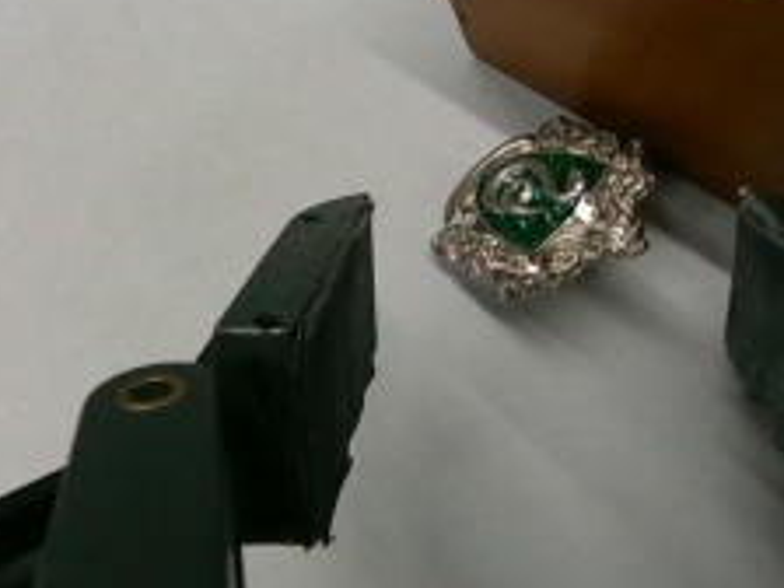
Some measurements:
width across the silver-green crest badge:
3.5 cm
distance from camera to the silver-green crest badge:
11.7 cm
